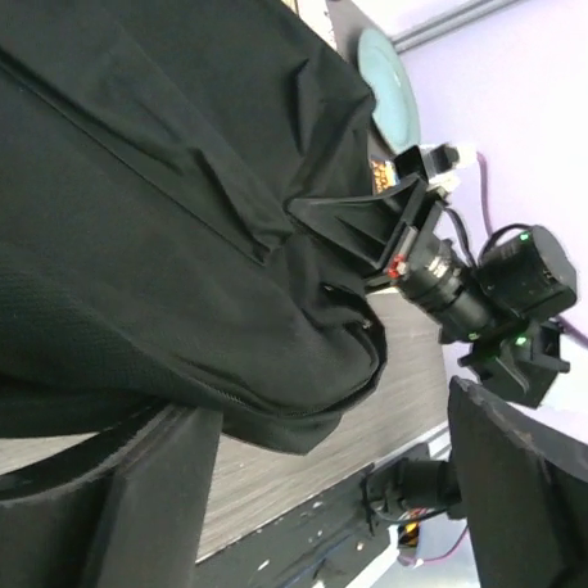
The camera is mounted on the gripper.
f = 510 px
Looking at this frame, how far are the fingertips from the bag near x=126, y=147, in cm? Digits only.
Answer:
16.1
